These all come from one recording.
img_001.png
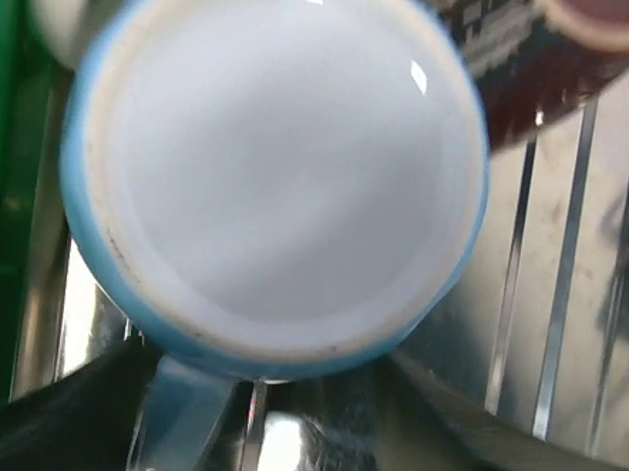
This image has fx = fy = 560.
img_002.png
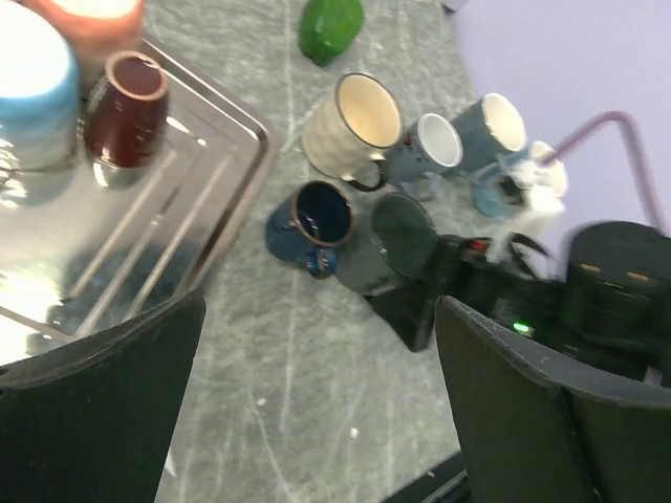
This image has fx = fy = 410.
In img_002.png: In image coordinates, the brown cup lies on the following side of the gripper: left.
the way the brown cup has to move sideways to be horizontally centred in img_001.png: left.
